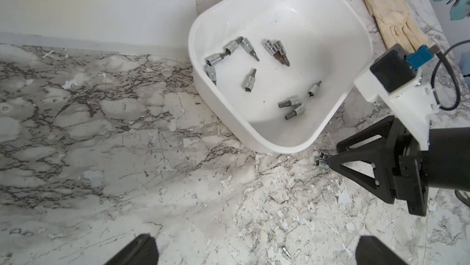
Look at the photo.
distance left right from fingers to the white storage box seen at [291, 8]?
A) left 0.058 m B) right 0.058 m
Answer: B
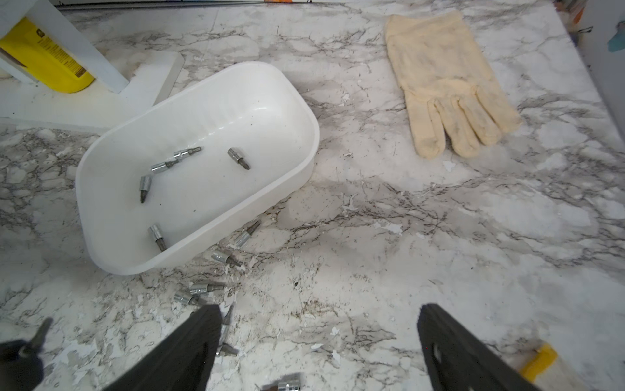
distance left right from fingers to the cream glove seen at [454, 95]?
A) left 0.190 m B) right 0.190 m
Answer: B
